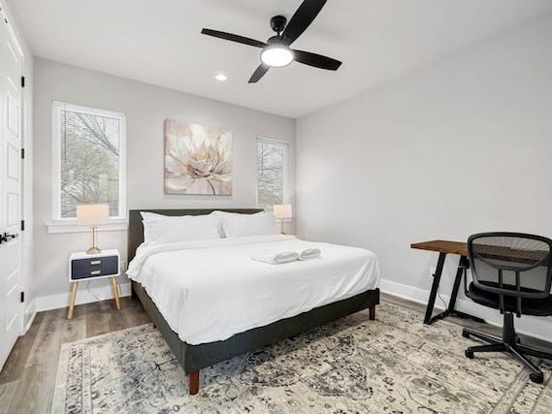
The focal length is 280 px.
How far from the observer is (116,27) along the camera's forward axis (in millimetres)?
2469

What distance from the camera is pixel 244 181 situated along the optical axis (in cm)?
458

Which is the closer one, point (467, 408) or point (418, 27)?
point (467, 408)

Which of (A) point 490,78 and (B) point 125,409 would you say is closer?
(B) point 125,409

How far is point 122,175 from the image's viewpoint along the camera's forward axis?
11.5 feet

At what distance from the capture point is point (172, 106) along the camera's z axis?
12.5ft

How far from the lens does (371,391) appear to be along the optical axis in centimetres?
184

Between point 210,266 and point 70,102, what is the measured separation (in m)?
2.72

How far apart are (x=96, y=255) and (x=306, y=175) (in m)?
3.45

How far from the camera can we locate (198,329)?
5.56 feet

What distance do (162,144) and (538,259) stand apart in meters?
3.99

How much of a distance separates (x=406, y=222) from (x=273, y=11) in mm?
2819

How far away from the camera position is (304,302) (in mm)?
2255

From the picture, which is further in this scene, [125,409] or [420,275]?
[420,275]

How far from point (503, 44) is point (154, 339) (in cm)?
431

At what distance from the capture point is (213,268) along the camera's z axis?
6.68 feet

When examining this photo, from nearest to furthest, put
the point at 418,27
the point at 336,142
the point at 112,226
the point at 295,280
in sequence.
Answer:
1. the point at 295,280
2. the point at 418,27
3. the point at 112,226
4. the point at 336,142

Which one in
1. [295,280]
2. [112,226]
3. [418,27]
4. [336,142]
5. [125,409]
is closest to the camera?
[125,409]

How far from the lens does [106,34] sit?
2559 mm

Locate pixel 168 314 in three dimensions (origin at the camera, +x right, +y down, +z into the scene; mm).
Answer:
(-742, 738, 1868)

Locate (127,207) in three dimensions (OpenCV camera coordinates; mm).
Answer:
(-1921, 12, 3493)

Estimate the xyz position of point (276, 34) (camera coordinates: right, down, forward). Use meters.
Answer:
(0.00, -1.63, 2.62)

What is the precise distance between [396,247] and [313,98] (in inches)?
97.3
